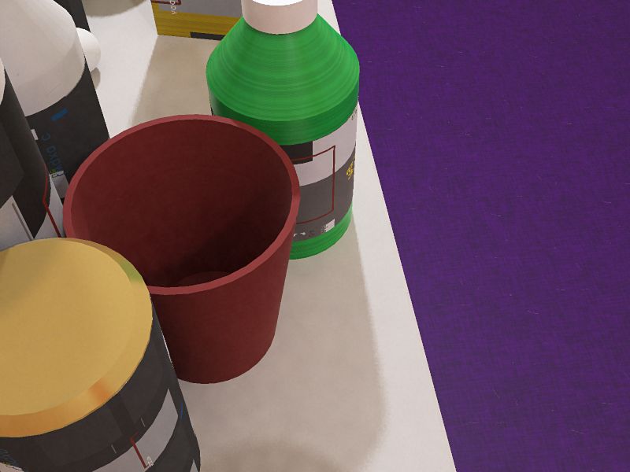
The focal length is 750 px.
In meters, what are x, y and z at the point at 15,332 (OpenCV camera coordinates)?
(-0.085, 0.027, 0.213)

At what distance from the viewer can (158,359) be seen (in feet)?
0.751

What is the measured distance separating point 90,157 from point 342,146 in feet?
0.350

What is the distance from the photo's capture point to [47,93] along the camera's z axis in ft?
1.006

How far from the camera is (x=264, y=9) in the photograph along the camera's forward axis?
0.926 feet

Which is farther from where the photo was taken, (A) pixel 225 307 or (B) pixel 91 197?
(B) pixel 91 197

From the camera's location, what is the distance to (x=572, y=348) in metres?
1.225

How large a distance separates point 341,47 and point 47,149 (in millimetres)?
133

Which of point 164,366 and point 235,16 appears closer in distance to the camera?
point 164,366

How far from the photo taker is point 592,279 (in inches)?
51.49

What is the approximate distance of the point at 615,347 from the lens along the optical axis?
122.7 cm

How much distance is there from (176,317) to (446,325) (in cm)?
102.5

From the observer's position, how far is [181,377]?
334 millimetres

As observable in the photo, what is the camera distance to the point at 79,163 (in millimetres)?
342

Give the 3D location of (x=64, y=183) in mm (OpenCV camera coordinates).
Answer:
(-114, -24, 344)

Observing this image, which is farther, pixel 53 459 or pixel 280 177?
pixel 280 177

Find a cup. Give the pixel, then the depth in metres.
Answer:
(196, 232), 0.350 metres

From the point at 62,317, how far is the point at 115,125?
242mm
